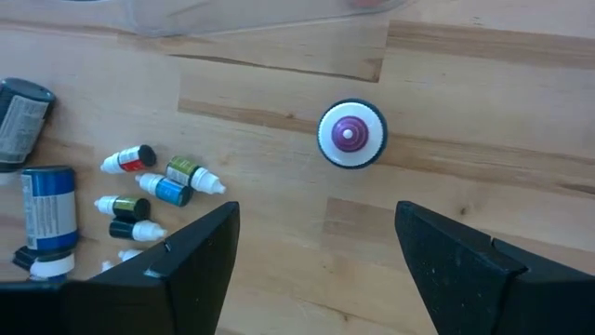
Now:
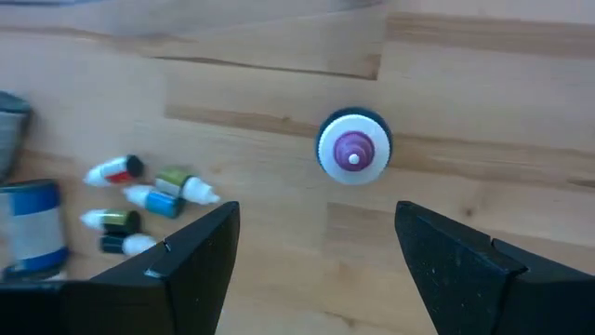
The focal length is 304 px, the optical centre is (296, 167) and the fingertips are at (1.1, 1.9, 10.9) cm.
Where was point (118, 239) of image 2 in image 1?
[128, 225]
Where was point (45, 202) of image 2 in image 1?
[61, 186]
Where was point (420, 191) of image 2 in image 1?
[416, 189]
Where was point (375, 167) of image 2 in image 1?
[367, 151]
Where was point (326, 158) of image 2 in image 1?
[324, 141]
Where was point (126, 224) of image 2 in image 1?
[136, 211]
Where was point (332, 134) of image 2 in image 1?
[331, 118]
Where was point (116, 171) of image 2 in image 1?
[130, 159]
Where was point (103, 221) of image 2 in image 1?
[115, 206]
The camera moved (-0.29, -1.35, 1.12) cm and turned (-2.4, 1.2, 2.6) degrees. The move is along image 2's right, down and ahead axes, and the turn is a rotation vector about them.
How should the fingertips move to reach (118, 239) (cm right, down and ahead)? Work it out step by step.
In image 1: (128, 225)
Lens distortion: small
With the camera's turn undone = (128, 225) rotated by (2.4, -1.2, -2.6) degrees = (123, 220)
Disparity in y = 220 - 239 = -19 px
Pixels from centre = 220 - 167 = 53 px
Depth = (focal length · move down - pixels from centre · move ahead) / disparity = (304 · (-1.35) - 53 · 1.12) / (-19) = (-410.4 - 59.36) / (-19) = -469.76 / (-19) = 24.7 cm
Right of the camera = (x - centre x) · depth / focal length = (118 - 296) · 24.7 / 304 = -14.5 cm
Down from the camera = (y - centre y) · depth / focal length = (239 - 167) · 24.7 / 304 = 5.8 cm
From the fingertips = (right, down, depth) - fingertips = (-14.5, 5.8, 24.7) - (1.1, 1.9, 10.9) = (-15.6, 3.9, 13.8) cm
Between the fingers? no
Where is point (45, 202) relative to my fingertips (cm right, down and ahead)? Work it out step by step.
In image 1: (61, 186)
Lens distortion: small
With the camera's turn undone = (61, 186) rotated by (2.4, -1.2, -2.6) degrees = (52, 184)
Disparity in y = 184 - 202 = -18 px
Pixels from centre = 184 - 167 = 17 px
Depth = (focal length · move down - pixels from centre · move ahead) / disparity = (304 · (-1.35) - 17 · 1.12) / (-18) = (-410.4 - 19.04) / (-18) = -429.44 / (-18) = 23.9 cm
Right of the camera ≈ -20.1 cm
Down from the camera ≈ 2.8 cm
From the fingertips = (right, down, depth) - fingertips = (-20.1, 2.8, 23.9) - (1.1, 1.9, 10.9) = (-21.2, 0.9, 13.0) cm
Between the fingers? no
